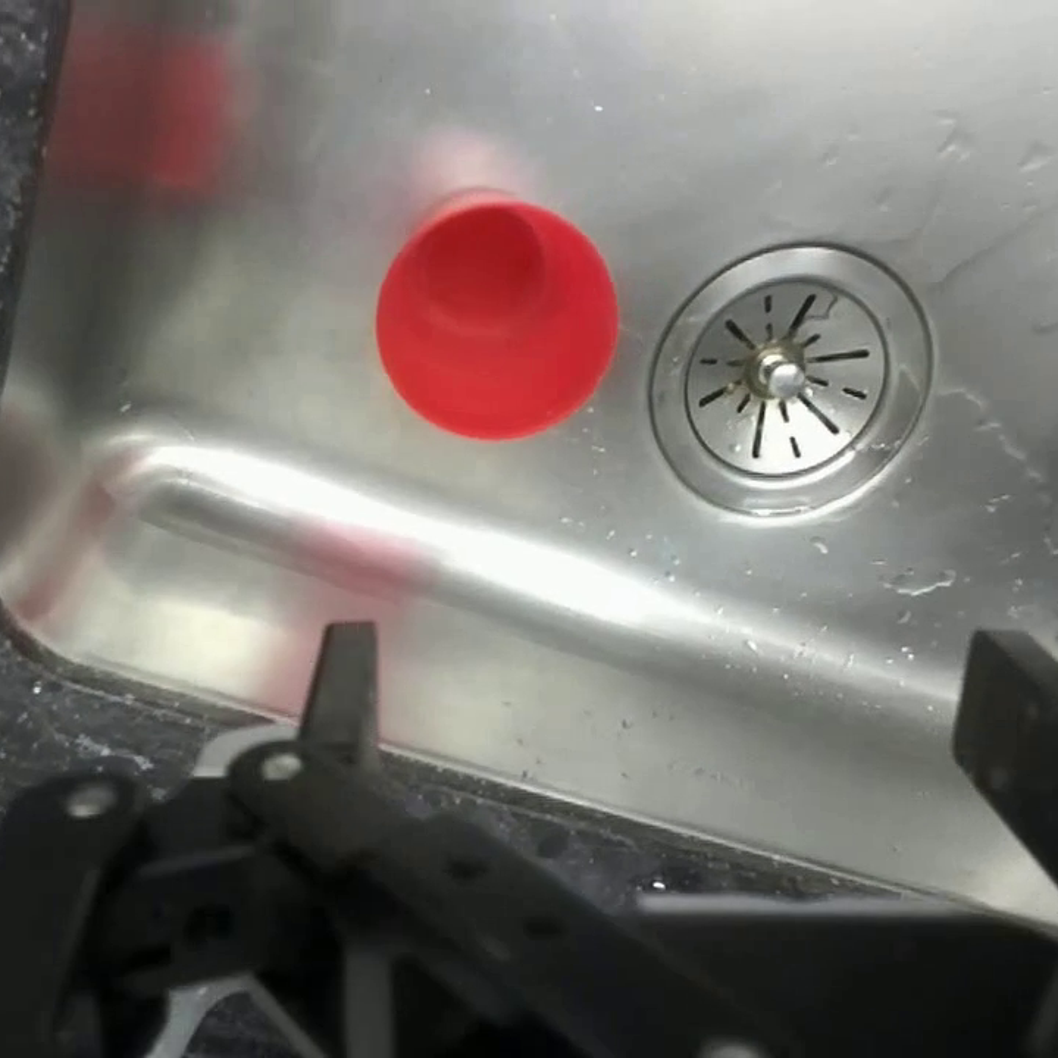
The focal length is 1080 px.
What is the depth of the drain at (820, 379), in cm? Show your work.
Actual span ≈ 11.0 cm
Endpoints: (654, 379), (929, 379)
Span in the image = 929 - 654 = 275 px
Depth = focal length × actual span / span in the image = 1080 × 11.0 / 275 = 43.2 cm
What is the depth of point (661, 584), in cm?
47.2
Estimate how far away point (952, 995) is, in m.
0.086
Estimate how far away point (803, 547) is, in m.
0.467
